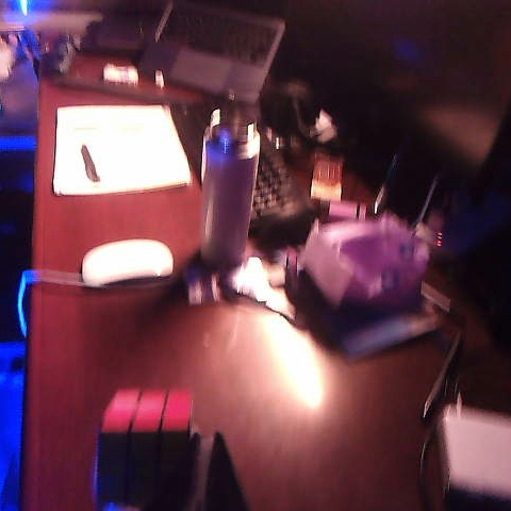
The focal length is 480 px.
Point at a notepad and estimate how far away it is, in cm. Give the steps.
Pixel: (118, 148)
Edges: (54, 150), (183, 150)
Apparent span = 183 - 54 = 129 px
Real span ≈ 22.3 cm
Distance from the camera = focal length × real span / apparent span = 480 × 22.3 / 129 = 83.0 cm
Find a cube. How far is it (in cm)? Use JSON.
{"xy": [145, 446], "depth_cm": 30.9}
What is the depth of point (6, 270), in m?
0.99
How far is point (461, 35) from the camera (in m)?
0.63
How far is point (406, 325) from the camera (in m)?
0.60
